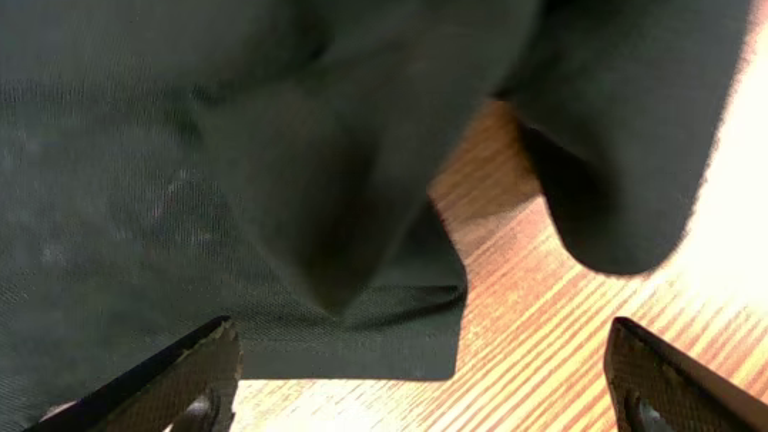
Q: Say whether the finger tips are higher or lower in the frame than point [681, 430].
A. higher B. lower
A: A
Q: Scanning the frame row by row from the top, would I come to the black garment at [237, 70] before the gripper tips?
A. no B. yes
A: B
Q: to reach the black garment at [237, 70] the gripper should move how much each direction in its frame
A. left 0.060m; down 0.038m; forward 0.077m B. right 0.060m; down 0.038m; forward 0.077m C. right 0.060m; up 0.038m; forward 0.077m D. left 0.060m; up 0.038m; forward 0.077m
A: D
